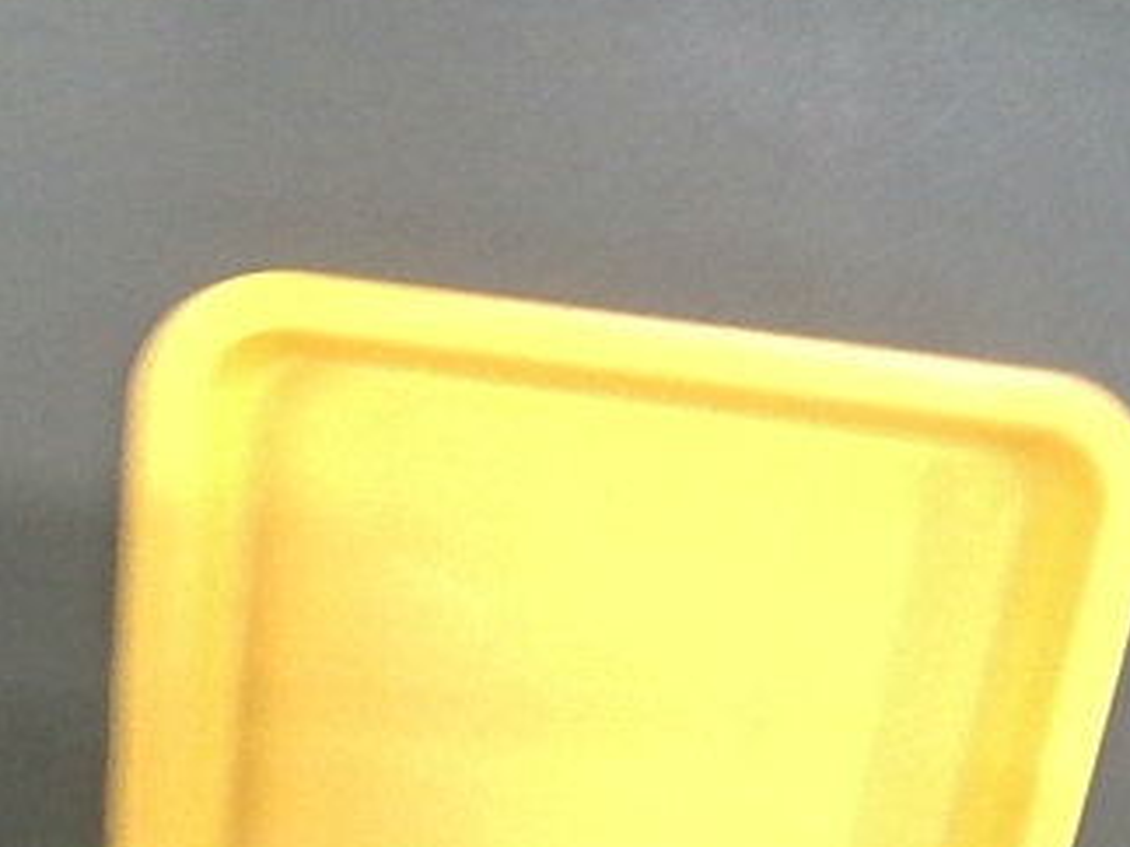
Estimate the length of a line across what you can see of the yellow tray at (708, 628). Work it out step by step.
Physical size ≈ 26.3 cm
Opposite edges: (118, 692), (1080, 813)
Size in the image = √((1080 − 118)² + (813 − 692)²) = 970 px
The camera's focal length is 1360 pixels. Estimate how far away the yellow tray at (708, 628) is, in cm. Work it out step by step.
Distance = focal length × physical size / size in the image = 1360 × 26.3 / 970 = 36.9 cm
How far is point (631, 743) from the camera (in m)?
0.394
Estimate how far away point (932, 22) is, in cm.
34.0
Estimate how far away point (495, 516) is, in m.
0.375
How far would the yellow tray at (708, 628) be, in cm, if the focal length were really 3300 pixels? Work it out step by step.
Distance = focal length × physical size / size in the image = 3300 × 26.3 / 970 = 89.5 cm
